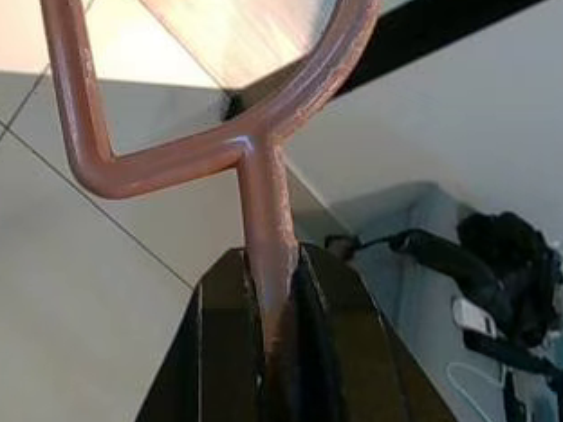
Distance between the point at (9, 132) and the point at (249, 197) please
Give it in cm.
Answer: 101.2
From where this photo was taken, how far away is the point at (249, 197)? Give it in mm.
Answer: 104
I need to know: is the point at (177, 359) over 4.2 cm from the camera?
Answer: yes
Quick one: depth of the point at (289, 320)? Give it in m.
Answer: 0.094
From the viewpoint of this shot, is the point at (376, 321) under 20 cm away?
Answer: yes
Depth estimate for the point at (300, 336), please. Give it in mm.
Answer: 91
